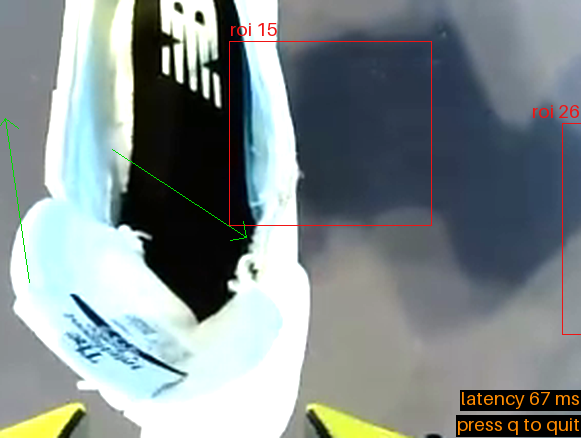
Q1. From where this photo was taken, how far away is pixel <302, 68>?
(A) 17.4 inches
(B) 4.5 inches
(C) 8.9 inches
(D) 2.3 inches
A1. C

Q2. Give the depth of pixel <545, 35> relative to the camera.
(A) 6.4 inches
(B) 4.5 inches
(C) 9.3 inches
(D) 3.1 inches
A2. C

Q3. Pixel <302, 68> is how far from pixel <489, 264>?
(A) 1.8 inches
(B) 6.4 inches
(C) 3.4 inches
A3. B

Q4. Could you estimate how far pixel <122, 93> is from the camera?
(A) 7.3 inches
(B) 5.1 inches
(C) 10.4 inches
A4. A

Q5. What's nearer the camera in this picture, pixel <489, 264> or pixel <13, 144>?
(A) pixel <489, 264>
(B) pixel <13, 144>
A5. B

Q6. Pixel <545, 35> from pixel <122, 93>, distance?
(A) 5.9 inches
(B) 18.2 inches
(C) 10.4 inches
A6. C

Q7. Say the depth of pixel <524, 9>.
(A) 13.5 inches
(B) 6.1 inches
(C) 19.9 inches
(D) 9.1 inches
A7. D

